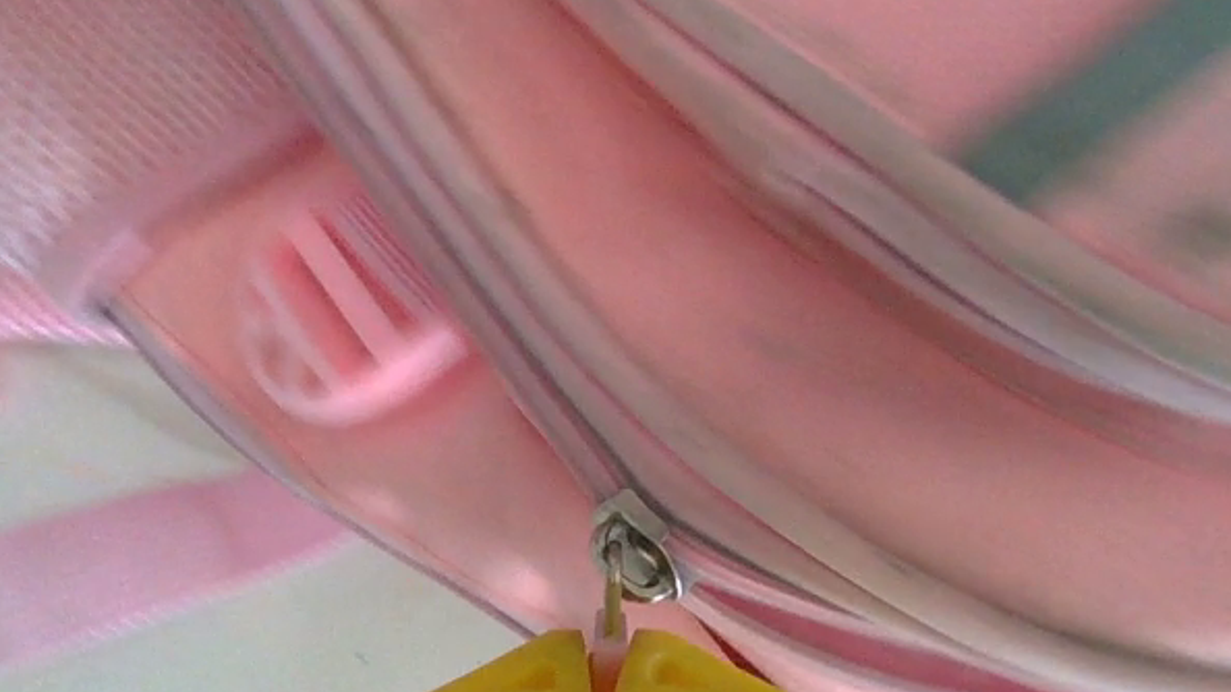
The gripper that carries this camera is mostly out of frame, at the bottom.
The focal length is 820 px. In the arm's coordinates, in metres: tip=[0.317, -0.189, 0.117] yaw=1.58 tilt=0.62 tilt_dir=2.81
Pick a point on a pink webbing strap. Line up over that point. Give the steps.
Pink webbing strap: pixel (75, 577)
Going straight down, the gripper lands at: (508, 575)
Gap right in the picture ≈ -0.091 m
Gap up in the picture ≈ 0.003 m
Picture right, in the arm's axes = (cos(yaw), sin(yaw)) = (cos(1.58), sin(1.58)) = (-0.009, 1.000)
Picture up, in the arm's axes = (-sin(yaw), cos(yaw)) = (-1.000, -0.009)
Move = gap right * picture right + gap up * picture up = -0.091 * (-0.009, 1.000) + 0.003 * (-1.000, -0.009) = (-0.002, -0.091) m
Target = tip + move = (0.317, -0.189) + (-0.002, -0.091) = (0.315, -0.280) m
Length of the move = sqrt((-0.002)^2 + (-0.091)^2) = 0.091 m
Already lined up (within 0.02 m)? 0.091 >= 0.02, so no
